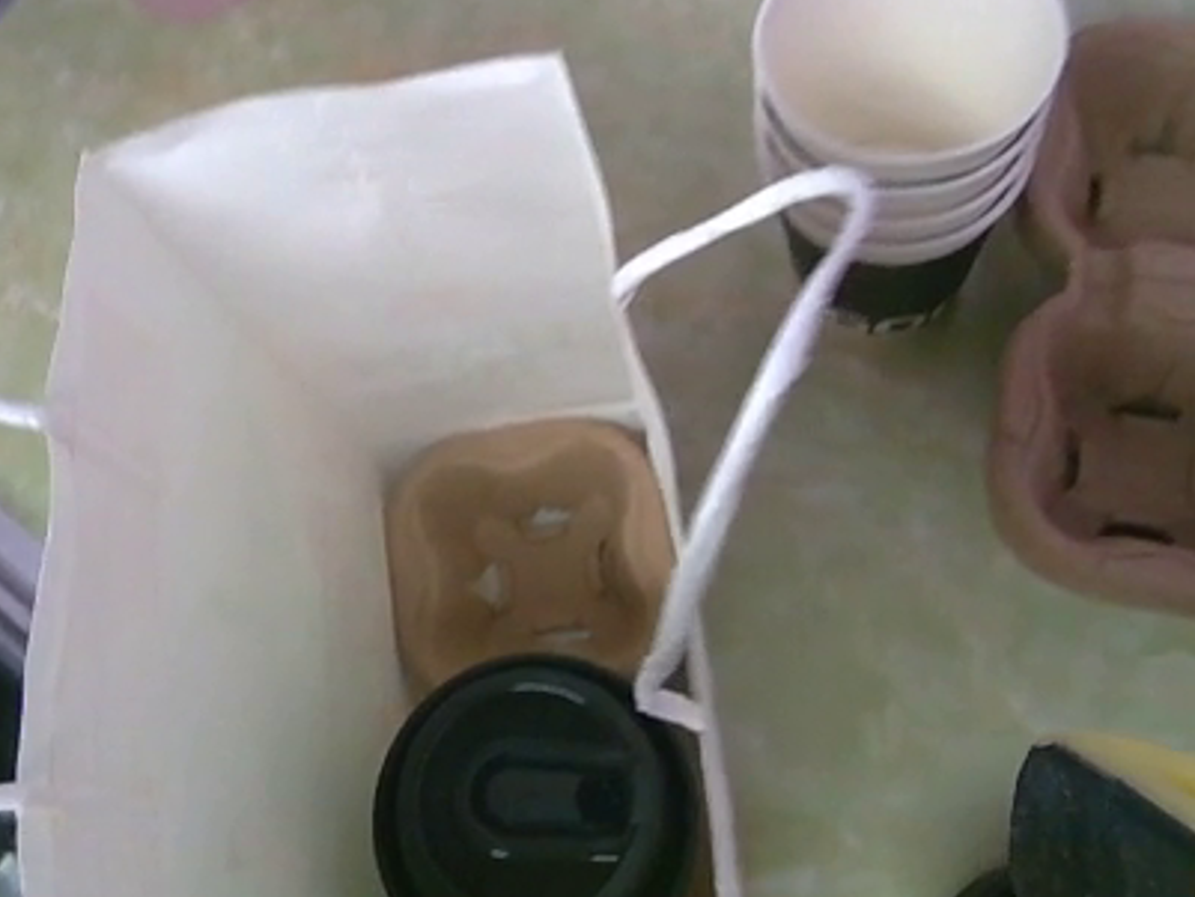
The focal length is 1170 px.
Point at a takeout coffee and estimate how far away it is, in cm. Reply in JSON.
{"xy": [537, 826], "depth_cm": 29.8}
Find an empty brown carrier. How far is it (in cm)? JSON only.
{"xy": [1187, 379], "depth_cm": 39.8}
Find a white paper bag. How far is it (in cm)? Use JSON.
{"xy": [251, 528], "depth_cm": 32.1}
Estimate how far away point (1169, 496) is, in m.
0.40
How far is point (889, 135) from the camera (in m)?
0.40
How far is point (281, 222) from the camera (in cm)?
29.5
